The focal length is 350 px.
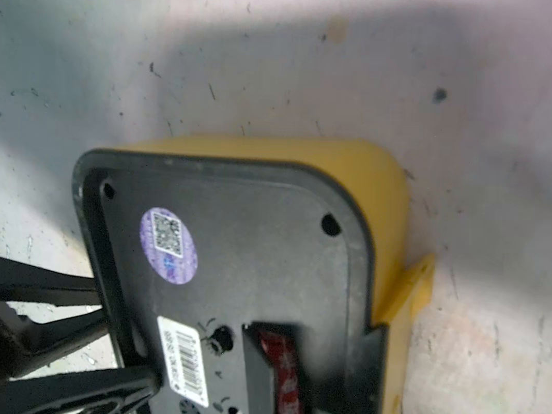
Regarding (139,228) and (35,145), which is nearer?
(139,228)

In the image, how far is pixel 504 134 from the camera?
8.8 centimetres

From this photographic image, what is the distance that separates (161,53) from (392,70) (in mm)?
85

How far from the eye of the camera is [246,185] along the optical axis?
82 millimetres

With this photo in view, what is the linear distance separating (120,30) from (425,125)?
11.8cm

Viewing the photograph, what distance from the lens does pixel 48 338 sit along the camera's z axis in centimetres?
14.9

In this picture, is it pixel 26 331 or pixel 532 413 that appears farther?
pixel 26 331

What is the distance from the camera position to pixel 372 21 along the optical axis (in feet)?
0.32

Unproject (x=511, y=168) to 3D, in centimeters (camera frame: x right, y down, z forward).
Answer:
(5.9, -0.9, 8.9)

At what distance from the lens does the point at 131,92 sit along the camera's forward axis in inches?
5.81

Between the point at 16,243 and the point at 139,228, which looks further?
the point at 16,243

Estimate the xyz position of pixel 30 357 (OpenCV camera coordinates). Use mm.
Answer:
(-107, 61, 145)

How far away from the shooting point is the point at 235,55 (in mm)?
119

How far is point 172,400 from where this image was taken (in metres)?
0.12

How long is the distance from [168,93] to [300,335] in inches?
3.92

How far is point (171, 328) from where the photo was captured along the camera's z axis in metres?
0.11

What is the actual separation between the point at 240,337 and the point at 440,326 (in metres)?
0.06
